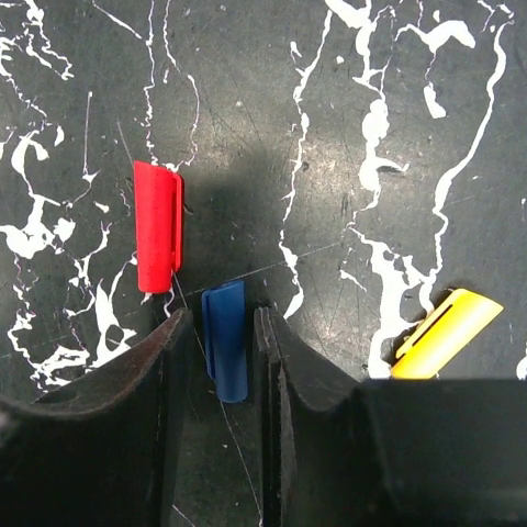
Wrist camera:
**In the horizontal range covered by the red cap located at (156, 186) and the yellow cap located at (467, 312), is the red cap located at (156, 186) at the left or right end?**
Left.

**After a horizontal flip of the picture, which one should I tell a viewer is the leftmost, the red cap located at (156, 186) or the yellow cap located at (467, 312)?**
The yellow cap.

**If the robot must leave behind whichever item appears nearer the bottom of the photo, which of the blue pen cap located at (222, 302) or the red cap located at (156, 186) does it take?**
The red cap.

